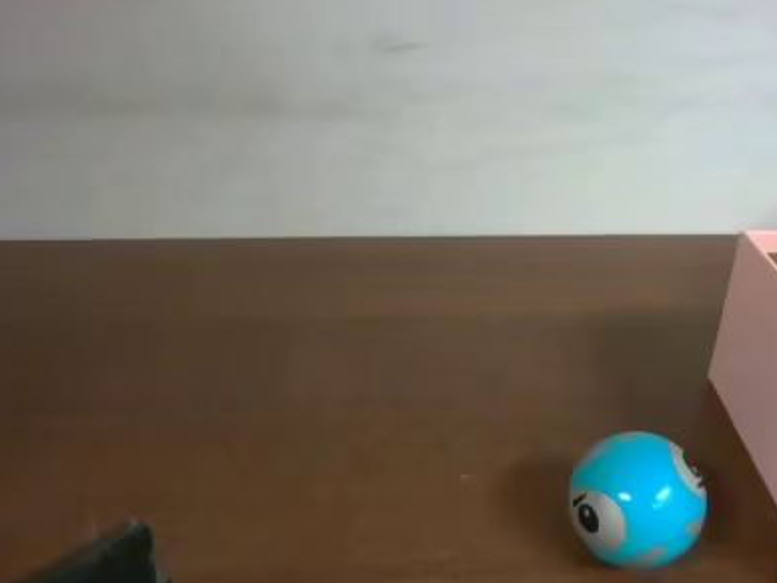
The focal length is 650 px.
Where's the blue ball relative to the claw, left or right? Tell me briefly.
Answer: The blue ball? right.
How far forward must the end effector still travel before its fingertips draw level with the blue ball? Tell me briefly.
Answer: Approximately 0.136 m.
